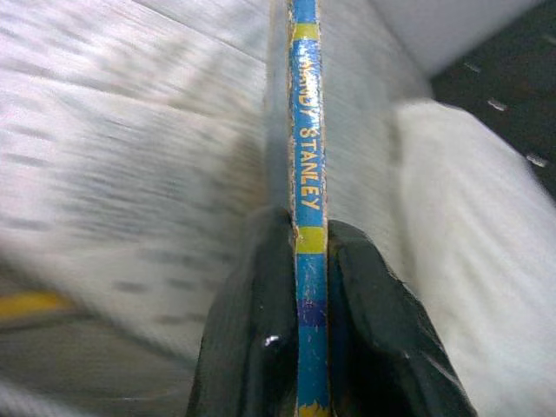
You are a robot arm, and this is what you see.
How far away from the viewer does pixel column 142, row 197 sit, in centimeters? Roughly is fine. 19 centimeters
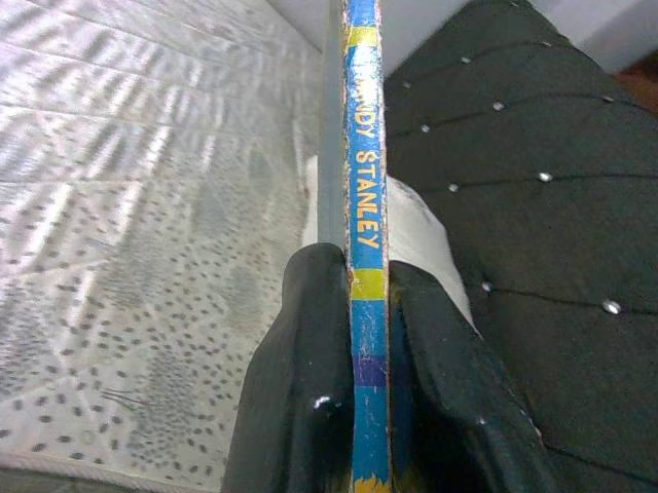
How far away from the viewer does pixel column 231, row 23 sit, in centimeters? Roughly is fine. 102 centimeters
